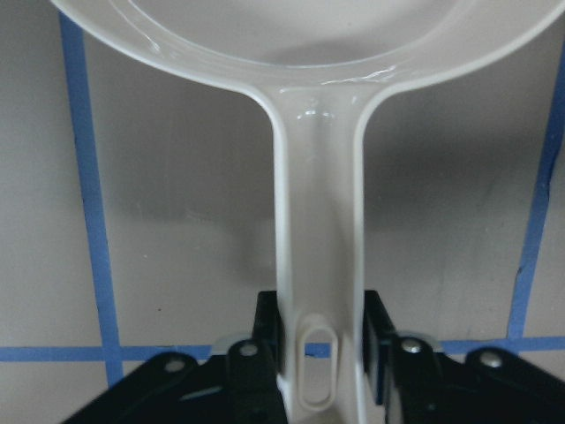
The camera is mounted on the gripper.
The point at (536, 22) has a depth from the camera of 155 mm.
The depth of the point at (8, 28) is 185 mm.
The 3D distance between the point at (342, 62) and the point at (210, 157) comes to 78 mm.
